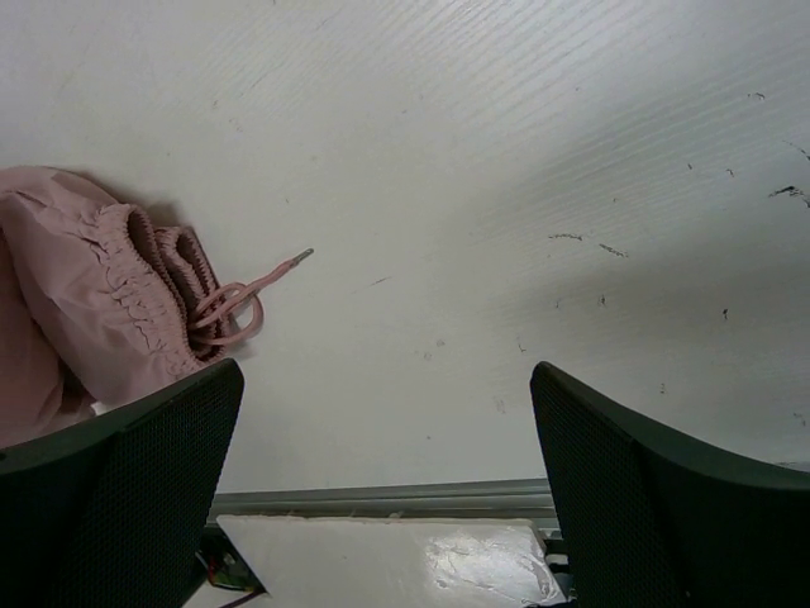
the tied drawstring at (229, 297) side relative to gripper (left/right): Left.
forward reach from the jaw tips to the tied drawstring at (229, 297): 6.4 in.
